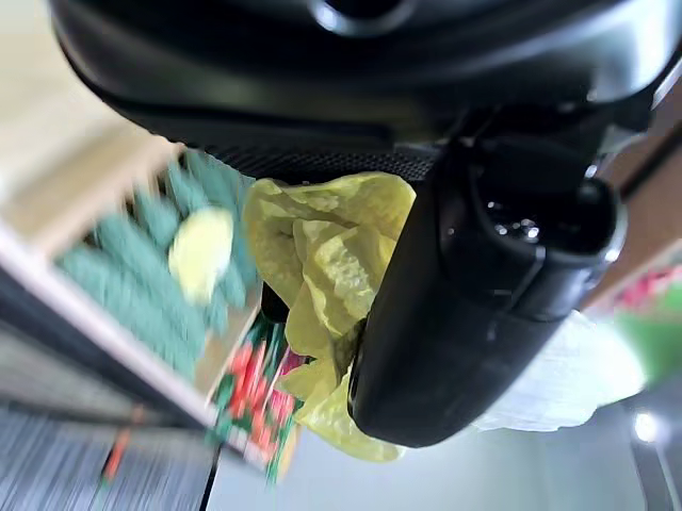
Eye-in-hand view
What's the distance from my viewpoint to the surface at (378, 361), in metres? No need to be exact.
around 0.07 meters
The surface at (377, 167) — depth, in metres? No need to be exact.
around 0.08 meters
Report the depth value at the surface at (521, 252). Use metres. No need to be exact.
around 0.05 meters
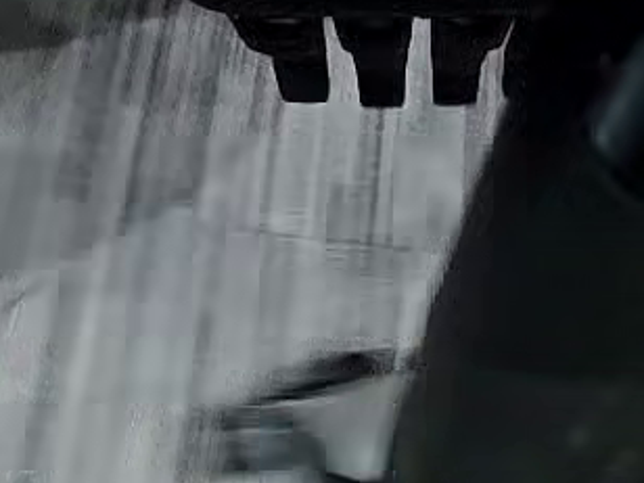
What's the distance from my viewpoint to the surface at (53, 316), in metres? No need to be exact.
around 0.65 meters
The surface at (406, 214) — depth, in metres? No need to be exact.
around 0.67 meters
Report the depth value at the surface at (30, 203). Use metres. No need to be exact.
around 0.67 meters
